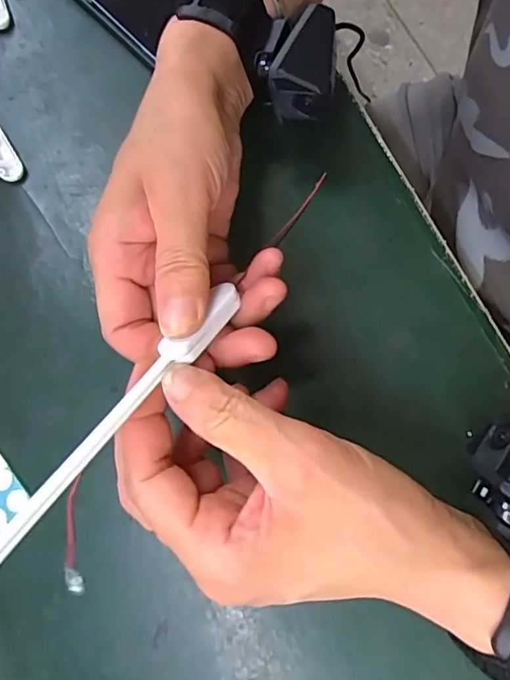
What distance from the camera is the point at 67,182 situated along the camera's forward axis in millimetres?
305

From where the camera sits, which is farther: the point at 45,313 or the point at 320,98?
the point at 45,313

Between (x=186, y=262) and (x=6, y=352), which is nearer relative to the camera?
(x=186, y=262)

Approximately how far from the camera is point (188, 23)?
228mm

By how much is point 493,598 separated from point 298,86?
0.224 m

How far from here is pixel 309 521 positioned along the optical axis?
0.600 ft

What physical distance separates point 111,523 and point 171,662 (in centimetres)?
6.9

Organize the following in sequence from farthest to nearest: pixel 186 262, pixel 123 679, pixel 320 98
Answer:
pixel 123 679, pixel 320 98, pixel 186 262

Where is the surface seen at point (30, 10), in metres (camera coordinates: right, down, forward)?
(-0.146, -0.215, 0.322)

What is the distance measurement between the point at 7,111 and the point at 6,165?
0.129ft

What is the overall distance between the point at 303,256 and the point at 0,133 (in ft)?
0.640

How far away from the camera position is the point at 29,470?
283mm

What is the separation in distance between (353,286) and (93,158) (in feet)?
0.568

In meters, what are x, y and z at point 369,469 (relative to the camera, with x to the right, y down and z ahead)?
(0.041, 0.045, 0.190)

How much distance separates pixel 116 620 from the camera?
0.272 metres

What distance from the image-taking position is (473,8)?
1085mm

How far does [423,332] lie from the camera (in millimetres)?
283

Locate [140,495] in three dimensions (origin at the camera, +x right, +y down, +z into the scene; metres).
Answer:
(-0.040, 0.053, 0.193)

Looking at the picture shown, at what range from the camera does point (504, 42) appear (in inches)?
10.07

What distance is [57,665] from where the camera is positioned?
0.271 metres

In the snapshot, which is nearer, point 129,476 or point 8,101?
point 129,476

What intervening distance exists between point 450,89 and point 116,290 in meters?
0.393

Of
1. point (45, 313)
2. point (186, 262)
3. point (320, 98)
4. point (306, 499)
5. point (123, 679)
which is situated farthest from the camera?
point (45, 313)
